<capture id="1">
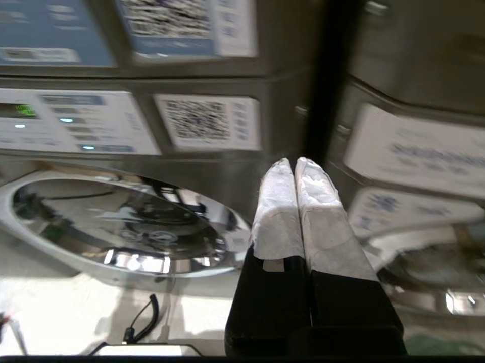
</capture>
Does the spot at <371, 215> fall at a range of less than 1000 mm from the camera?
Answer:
yes
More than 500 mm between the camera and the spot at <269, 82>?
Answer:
no
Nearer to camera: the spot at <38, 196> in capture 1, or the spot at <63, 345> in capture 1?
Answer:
the spot at <38, 196> in capture 1
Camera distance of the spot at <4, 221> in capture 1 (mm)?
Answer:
705 mm
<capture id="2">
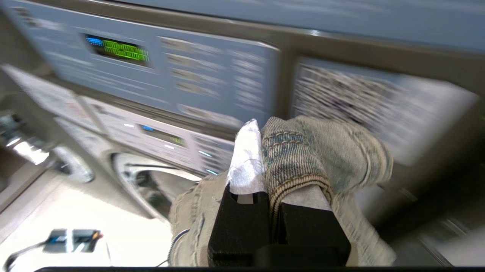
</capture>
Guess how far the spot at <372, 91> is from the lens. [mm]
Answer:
171 mm
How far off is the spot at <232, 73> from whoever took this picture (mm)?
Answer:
200 mm
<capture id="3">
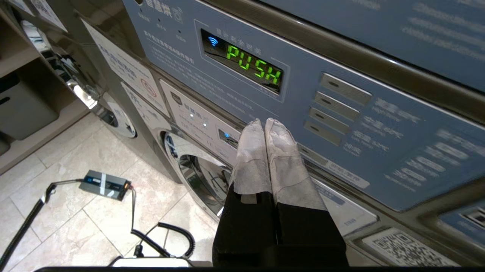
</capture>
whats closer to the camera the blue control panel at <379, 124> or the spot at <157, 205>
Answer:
the blue control panel at <379, 124>
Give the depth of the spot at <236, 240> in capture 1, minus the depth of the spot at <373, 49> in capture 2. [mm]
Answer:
519 mm
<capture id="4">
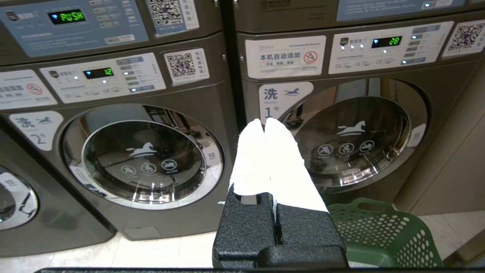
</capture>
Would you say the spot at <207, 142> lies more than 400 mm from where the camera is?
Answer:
yes
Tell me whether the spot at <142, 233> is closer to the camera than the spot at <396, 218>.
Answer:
no
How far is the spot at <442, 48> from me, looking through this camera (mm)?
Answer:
610 mm
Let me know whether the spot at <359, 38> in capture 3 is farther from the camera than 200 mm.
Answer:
no
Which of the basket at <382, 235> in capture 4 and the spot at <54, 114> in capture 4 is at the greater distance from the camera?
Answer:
the basket at <382, 235> in capture 4
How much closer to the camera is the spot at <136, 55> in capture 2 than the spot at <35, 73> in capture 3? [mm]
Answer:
1297 mm
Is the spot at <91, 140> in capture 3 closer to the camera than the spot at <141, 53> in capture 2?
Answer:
no
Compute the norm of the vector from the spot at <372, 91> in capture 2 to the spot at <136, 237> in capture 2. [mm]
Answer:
1274 mm
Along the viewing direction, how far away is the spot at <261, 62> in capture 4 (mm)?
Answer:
621 mm
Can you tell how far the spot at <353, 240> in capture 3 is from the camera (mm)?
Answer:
286 mm
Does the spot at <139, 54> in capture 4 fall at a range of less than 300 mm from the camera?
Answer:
no
